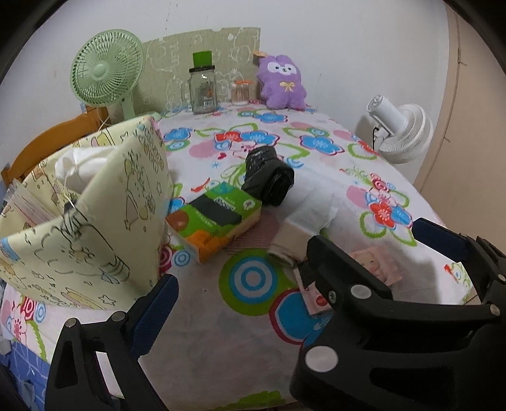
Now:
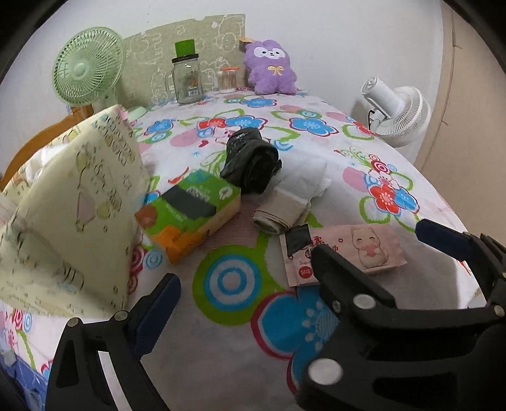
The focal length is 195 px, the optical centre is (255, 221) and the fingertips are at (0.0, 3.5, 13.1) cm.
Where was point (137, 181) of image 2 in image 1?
[165, 188]
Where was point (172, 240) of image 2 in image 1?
[203, 242]
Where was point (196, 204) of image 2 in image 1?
[223, 212]
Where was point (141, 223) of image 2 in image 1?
[174, 226]
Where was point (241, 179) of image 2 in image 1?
[261, 193]
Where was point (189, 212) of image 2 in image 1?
[218, 219]
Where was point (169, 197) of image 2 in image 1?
[197, 205]
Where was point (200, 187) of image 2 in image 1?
[226, 198]
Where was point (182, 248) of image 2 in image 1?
[212, 249]
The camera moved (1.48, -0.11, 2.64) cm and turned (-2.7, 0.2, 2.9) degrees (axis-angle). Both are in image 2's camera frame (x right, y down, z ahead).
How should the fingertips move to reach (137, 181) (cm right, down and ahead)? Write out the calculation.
Match in image 1: (165, 188)
Lens distortion: too large to triangulate
Depth ≈ 15.5 cm
Right of the camera ≈ -11.0 cm
Down from the camera ≈ -3.7 cm
From the fingertips = (right, down, depth) - fingertips = (-11.0, -3.7, 15.5) - (0.0, 3.5, 13.1) = (-11.0, -7.2, 2.4) cm
Between the fingers? no
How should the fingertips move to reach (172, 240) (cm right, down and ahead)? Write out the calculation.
Match in image 1: (203, 242)
Lens distortion: too large to triangulate
Depth ≈ 11.8 cm
Right of the camera ≈ -5.4 cm
Down from the camera ≈ 1.3 cm
From the fingertips = (right, down, depth) - fingertips = (-5.4, 1.3, 11.8) - (0.0, 3.5, 13.1) = (-5.4, -2.2, -1.3) cm
Between the fingers? no
